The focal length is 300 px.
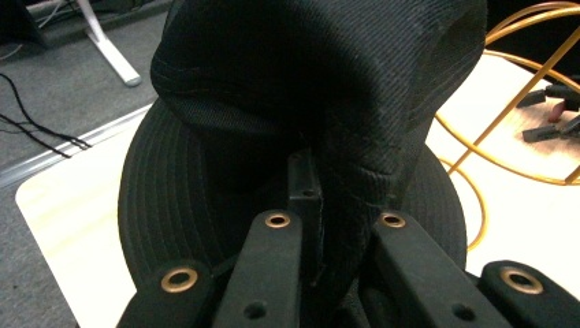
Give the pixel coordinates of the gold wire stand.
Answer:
(506, 114)

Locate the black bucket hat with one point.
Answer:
(308, 103)

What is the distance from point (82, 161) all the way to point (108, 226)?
4.29 inches

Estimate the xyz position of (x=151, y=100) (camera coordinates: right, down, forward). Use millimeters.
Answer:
(-611, -281, 1301)

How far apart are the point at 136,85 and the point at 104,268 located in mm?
1244

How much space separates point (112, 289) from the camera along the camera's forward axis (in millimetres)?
304

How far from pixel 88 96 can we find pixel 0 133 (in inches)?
13.01

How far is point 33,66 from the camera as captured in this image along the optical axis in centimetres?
137.9

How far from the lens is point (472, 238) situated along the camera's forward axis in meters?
0.369

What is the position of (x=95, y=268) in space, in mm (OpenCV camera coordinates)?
(-208, 111, 314)

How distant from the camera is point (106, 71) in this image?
138.9cm

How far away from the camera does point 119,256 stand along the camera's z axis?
0.324 metres

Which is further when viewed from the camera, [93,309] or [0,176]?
[0,176]

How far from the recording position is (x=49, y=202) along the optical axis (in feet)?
1.161

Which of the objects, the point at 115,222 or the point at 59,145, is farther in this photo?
the point at 59,145

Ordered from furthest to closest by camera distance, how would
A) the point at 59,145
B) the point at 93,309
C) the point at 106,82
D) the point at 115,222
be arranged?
the point at 106,82 → the point at 59,145 → the point at 115,222 → the point at 93,309

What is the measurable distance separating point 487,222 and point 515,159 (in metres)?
0.136

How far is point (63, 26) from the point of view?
5.143ft

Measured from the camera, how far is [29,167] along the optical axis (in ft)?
3.486
